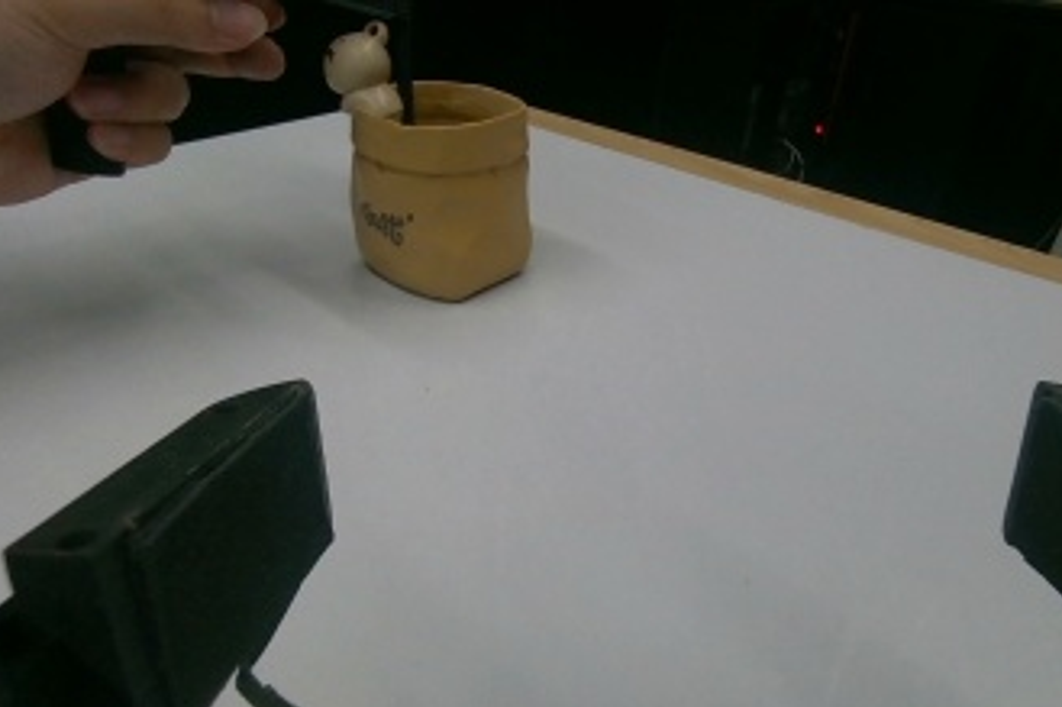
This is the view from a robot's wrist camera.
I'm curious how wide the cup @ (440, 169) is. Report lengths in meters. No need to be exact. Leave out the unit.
0.08
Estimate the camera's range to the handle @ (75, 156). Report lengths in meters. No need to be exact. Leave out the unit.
0.26
